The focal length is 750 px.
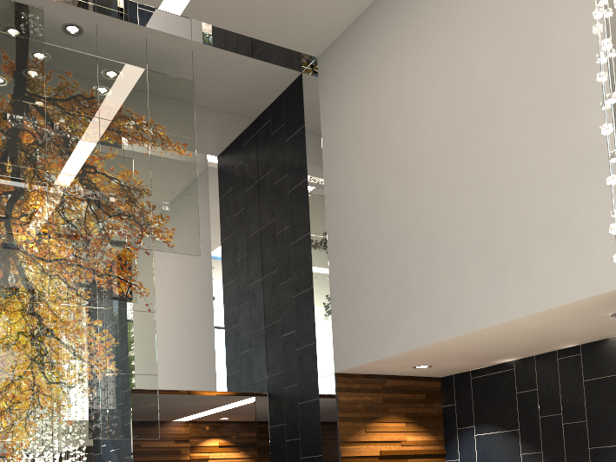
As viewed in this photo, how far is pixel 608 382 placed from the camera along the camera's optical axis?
19.3ft

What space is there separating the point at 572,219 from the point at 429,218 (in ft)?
4.69

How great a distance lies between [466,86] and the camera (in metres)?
5.99

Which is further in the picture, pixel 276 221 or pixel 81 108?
pixel 276 221

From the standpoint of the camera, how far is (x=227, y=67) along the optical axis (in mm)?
8133

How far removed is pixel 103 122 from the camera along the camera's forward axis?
280 inches

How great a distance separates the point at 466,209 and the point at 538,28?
1248 millimetres

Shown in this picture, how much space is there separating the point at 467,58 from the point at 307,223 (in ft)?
7.98

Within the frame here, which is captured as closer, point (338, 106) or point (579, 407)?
point (579, 407)

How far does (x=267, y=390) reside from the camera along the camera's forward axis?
808cm

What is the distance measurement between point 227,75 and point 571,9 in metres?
3.93

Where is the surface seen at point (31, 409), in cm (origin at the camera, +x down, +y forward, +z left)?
(141, 592, 223)

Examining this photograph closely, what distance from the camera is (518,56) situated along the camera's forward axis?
5.57m

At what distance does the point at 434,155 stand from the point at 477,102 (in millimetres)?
531

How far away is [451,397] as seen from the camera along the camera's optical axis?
24.3 ft

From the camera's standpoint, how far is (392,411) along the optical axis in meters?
7.17

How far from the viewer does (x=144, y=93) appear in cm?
741

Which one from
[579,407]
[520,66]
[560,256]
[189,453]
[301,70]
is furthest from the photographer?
[189,453]

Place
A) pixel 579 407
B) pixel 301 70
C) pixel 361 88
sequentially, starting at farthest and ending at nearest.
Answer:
pixel 301 70 > pixel 361 88 > pixel 579 407

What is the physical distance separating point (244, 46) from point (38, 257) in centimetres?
289

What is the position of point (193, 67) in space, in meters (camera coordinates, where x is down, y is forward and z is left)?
(-1.55, 8.11, 1.13)

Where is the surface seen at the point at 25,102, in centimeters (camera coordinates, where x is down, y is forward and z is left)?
(-102, 679, 235)

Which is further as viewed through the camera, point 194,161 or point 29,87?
point 194,161
